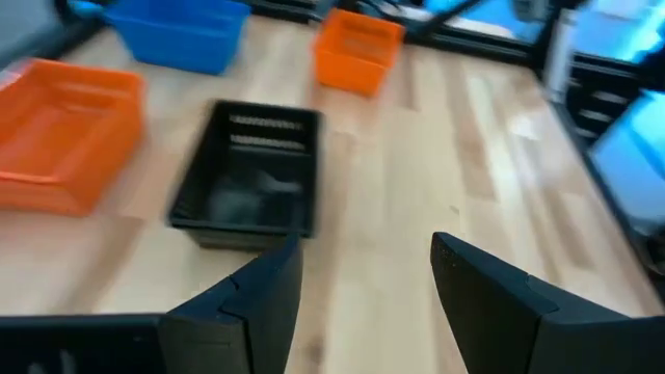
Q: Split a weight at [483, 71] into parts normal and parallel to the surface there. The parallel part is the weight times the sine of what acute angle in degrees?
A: Roughly 0°
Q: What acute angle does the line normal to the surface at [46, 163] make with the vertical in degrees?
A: Roughly 2°
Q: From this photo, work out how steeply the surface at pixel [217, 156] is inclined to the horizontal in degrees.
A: Roughly 76°
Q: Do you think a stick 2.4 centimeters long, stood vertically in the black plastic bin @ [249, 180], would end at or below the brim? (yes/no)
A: Yes
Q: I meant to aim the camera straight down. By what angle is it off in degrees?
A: Roughly 43°
